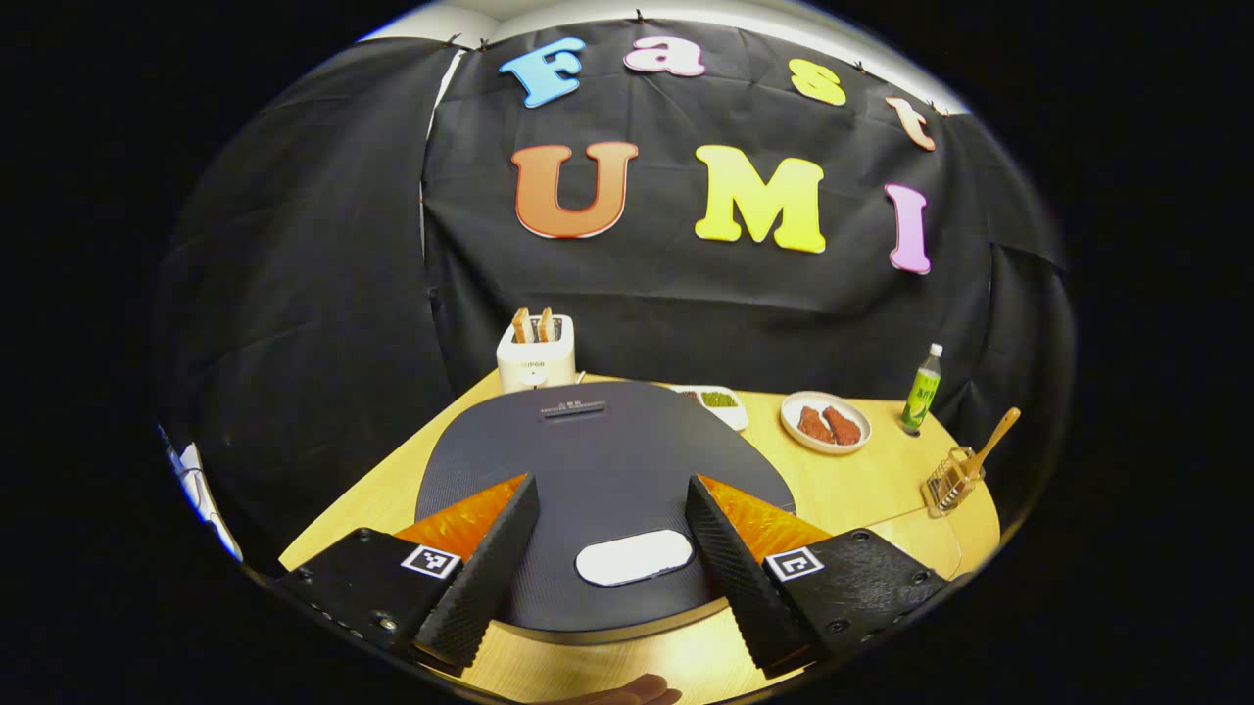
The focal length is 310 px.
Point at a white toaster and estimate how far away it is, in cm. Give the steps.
Position in the image: (536, 356)
Edge pixels: (497, 359), (573, 348)
Size in pixels = sqrt((573 - 497)**2 + (359 - 348)**2) = 77 px
True size ~ 11.7 cm
Distance = focal length * true size / size in pixels = 310 * 11.7 / 77 = 47.1 cm
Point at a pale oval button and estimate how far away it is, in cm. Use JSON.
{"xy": [634, 556], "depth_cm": 10.7}
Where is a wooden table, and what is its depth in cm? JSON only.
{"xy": [861, 491], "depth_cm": 34.0}
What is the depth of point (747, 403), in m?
0.63
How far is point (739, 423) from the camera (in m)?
0.53
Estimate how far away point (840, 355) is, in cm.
74.6
